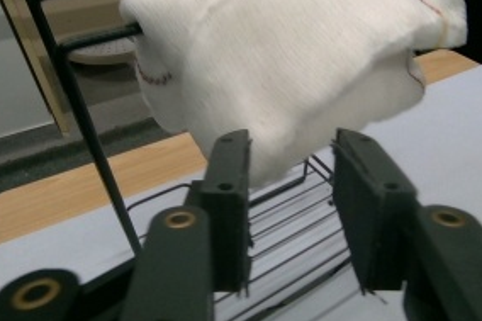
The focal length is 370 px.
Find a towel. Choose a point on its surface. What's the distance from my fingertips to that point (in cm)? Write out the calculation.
Where the fingertips would meet: at (286, 163), depth ≈ 11.4 cm
Towel: at (285, 28), depth ≈ 12.8 cm
Forward = object depth − fingertip depth = 12.8 − 11.4 = 1.4 cm
Right of the fingertips ≈ 0.1 cm
Down from the fingertips ≈ -4.6 cm
Distance = √(forward² + right² + down²) = √(1.4² + 0.1² + (-4.6)²) = 4.8 cm
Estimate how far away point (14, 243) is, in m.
0.35
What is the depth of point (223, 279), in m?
0.08
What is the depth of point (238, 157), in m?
0.09
